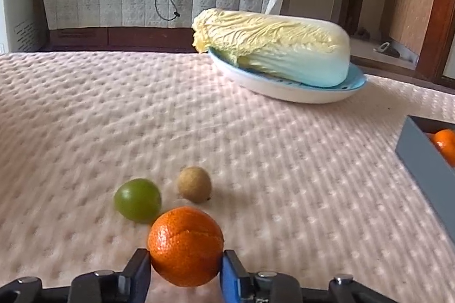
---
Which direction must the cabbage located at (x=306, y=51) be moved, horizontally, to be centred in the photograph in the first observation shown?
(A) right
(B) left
(B) left
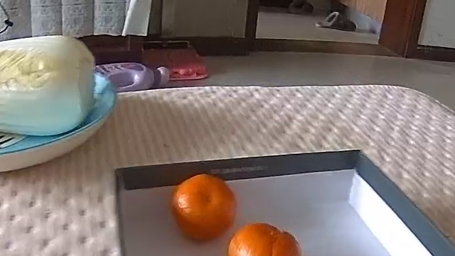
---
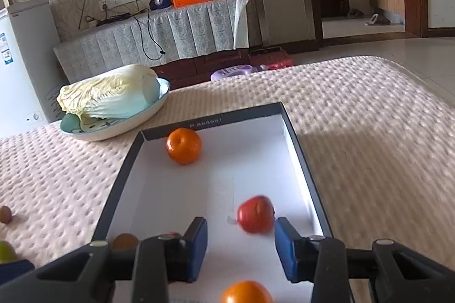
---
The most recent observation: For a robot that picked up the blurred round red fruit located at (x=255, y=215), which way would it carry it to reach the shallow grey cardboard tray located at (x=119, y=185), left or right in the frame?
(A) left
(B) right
(A) left
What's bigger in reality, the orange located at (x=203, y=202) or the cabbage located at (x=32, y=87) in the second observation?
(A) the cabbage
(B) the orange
(A) the cabbage
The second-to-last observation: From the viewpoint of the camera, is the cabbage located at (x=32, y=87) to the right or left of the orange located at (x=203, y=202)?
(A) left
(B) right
(A) left
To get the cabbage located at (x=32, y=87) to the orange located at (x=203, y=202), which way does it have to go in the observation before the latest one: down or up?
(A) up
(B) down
(B) down
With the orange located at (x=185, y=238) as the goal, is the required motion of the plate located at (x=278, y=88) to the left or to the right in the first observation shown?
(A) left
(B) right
(A) left
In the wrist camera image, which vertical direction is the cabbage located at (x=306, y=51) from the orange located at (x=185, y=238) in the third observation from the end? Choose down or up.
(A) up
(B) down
(A) up
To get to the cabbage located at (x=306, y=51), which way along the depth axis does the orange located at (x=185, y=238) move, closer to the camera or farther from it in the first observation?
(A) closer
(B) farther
(B) farther
